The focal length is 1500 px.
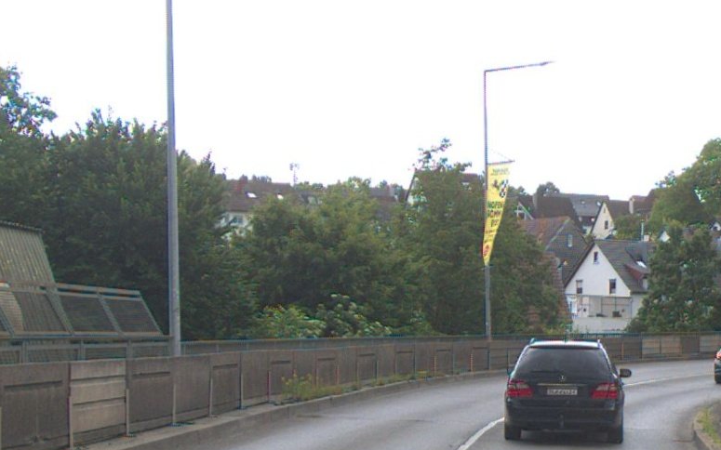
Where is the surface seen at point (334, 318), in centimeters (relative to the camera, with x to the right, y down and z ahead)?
(-91, 318, 5399)

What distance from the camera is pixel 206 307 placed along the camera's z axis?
5048cm

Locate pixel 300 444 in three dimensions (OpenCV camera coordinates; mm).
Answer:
(-832, 2890, 20912)

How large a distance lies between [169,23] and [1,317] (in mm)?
8712

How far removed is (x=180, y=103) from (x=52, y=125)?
2585 cm

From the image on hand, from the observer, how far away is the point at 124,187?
1949 inches

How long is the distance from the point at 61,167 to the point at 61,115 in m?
1.89

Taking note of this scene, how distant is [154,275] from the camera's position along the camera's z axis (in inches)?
1932

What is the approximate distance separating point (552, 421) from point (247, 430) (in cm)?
469

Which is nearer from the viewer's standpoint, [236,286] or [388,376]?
[388,376]

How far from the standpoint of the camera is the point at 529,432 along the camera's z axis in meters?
21.9

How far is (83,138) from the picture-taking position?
53.5 metres

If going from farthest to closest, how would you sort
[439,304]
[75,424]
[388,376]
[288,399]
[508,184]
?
[439,304]
[508,184]
[388,376]
[288,399]
[75,424]

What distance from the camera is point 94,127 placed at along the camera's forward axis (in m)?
51.8

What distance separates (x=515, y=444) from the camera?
21.8 meters

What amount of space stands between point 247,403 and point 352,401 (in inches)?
268

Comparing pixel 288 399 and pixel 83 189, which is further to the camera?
pixel 83 189

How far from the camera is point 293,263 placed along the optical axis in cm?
5600

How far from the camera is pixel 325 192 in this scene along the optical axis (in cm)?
5864

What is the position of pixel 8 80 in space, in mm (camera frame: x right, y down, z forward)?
(-10858, -4231, 49532)

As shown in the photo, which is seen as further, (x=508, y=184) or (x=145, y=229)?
(x=508, y=184)

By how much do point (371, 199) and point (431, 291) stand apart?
4622mm

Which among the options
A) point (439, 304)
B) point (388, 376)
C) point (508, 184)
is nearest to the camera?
point (388, 376)
